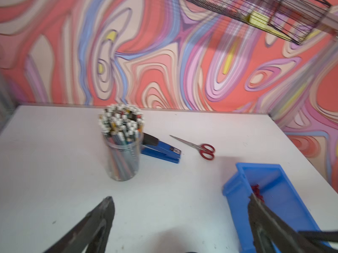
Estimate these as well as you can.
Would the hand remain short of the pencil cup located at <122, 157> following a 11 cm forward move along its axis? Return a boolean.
True
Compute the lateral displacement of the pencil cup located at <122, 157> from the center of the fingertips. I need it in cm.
Left by 12.7 cm
